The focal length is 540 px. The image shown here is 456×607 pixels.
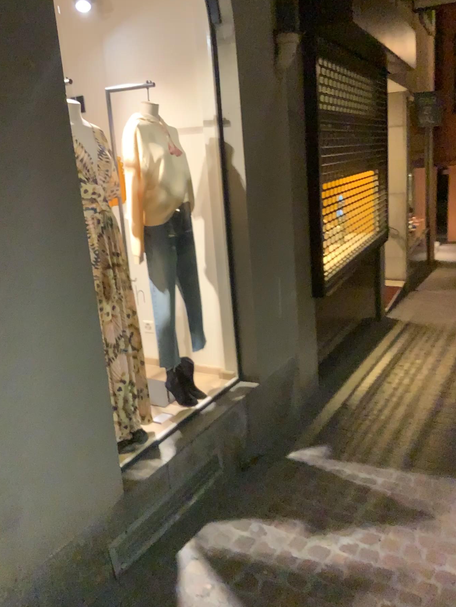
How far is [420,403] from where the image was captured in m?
4.07

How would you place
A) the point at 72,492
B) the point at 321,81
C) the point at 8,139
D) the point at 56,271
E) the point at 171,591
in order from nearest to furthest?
the point at 8,139 < the point at 56,271 < the point at 72,492 < the point at 171,591 < the point at 321,81

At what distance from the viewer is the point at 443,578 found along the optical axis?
2253mm

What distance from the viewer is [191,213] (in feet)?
10.5

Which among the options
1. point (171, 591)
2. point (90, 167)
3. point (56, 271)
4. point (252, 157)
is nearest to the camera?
point (56, 271)

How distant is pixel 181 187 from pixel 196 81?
69cm

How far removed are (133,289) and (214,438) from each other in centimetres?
93

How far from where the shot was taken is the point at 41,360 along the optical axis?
189cm

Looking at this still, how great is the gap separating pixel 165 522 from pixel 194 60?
2.43 m

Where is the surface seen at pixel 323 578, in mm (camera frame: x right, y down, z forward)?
(393, 1131, 2259)

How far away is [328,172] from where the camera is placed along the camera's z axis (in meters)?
4.25

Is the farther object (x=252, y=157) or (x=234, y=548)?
(x=252, y=157)

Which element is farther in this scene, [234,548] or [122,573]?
[234,548]

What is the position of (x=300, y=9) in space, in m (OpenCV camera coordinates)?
(0.45, -1.83, 3.35)

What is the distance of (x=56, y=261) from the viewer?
6.27 ft

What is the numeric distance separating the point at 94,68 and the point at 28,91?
1.84m

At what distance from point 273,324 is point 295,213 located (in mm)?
823

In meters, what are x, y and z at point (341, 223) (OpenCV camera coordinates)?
(0.98, -0.69, 4.68)

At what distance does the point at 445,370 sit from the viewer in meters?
4.75

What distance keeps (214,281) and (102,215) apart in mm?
1027

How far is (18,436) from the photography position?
1829mm

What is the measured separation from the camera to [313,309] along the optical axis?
167 inches

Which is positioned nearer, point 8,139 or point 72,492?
point 8,139
